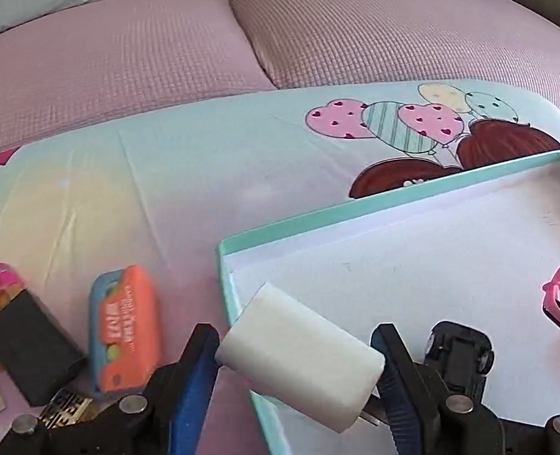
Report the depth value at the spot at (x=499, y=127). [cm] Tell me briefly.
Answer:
30.7 cm from the camera.
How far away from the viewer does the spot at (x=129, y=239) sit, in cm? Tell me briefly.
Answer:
23.1 cm, roughly.
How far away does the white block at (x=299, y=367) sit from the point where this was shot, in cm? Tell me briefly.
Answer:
It's 9.2 cm away.
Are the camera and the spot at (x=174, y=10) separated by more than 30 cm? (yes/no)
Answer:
Yes
